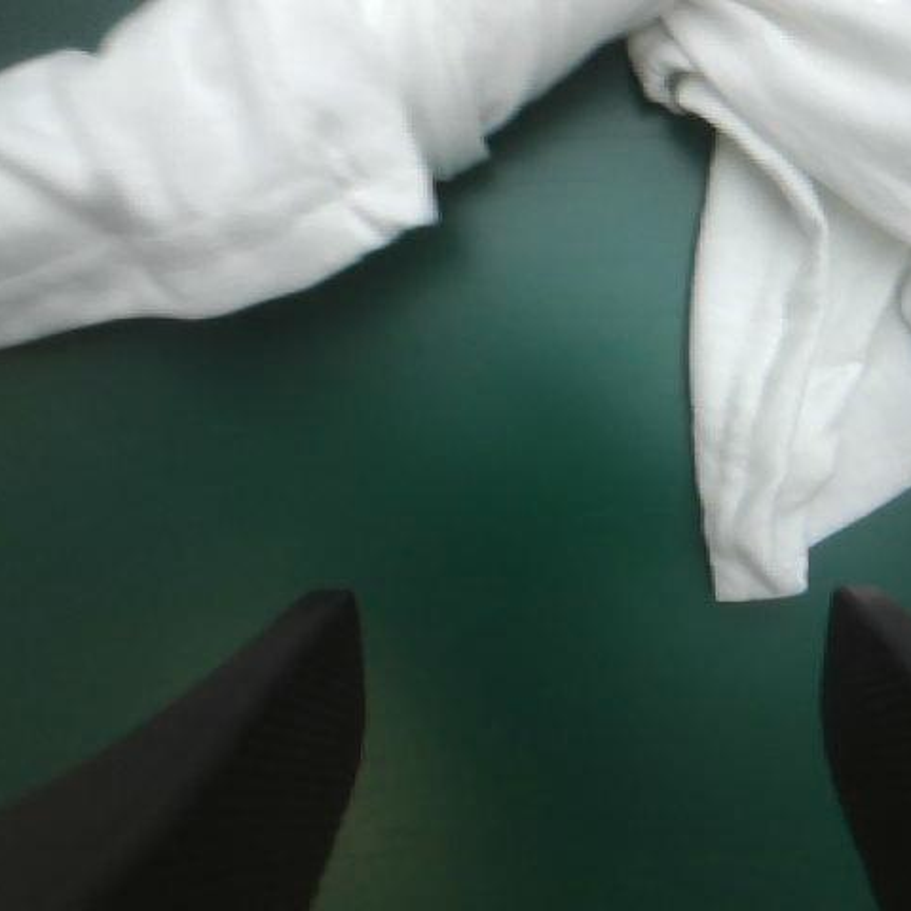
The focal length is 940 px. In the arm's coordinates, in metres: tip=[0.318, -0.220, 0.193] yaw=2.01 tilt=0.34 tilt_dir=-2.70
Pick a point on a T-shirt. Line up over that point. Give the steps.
T-shirt: pixel (902, 247)
Going straight down, the gripper lands at: (596, 524)
Offset right in the image ≈ 0.076 m
Offset up in the image ≈ 0.066 m
Image right, in the arm's axes = (cos(yaw), sin(yaw)) = (cos(2.01), sin(2.01)) = (-0.425, 0.905)
Image up, in the arm's axes = (-sin(yaw), cos(yaw)) = (-0.905, -0.425)
Move = offset right × image right + offset up × image up = 0.076 × (-0.425, 0.905) + 0.066 × (-0.905, -0.425) = (-0.092, 0.041) m
Target = tip + move = (0.318, -0.220) + (-0.092, 0.041) = (0.226, -0.179) m
Distance to move = √((-0.092)² + 0.041²) = 0.101 m
Lined up before the move (within 0.02 m)? 0.101 ≥ 0.02, so no
